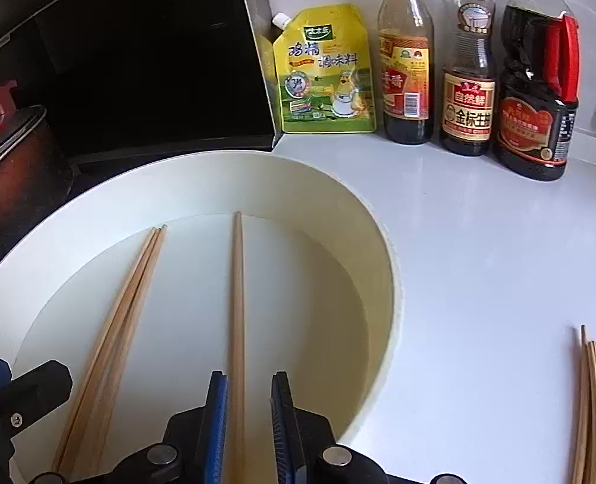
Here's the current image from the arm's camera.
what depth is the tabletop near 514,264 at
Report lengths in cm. approx. 26.6 centimetres
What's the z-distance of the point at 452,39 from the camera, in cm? approx. 33.6 centimetres
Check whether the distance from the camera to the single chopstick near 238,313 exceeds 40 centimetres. no
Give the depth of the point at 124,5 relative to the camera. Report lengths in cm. approx. 36.6 centimetres
